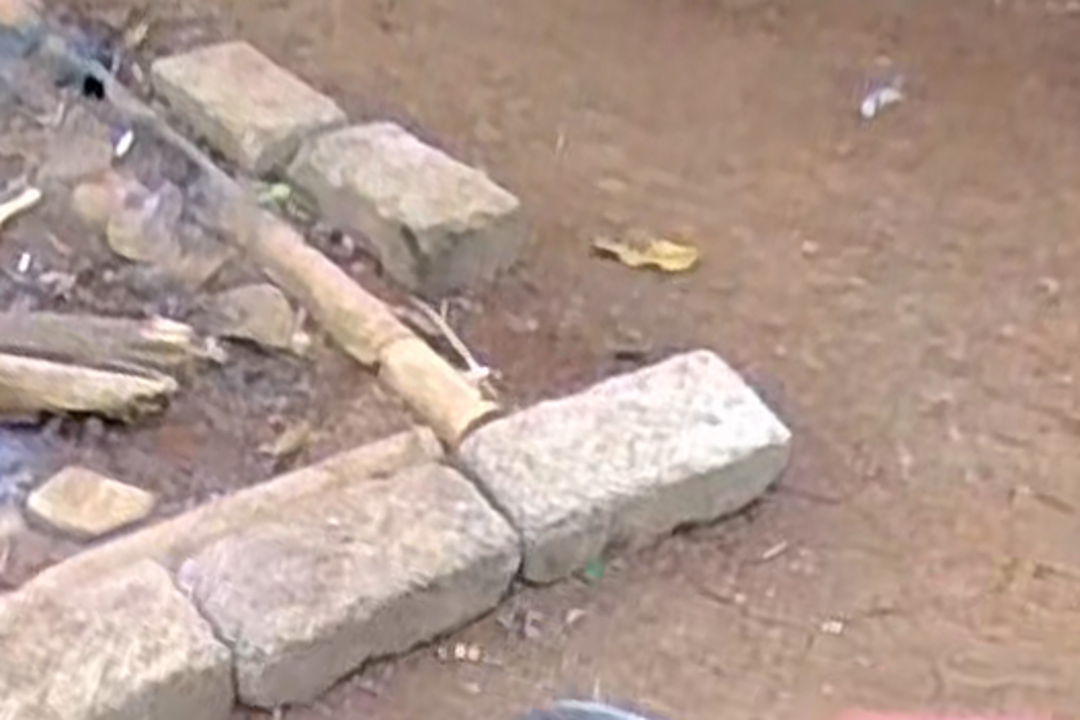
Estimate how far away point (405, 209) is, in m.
1.254
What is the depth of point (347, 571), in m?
0.973
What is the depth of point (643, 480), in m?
1.026
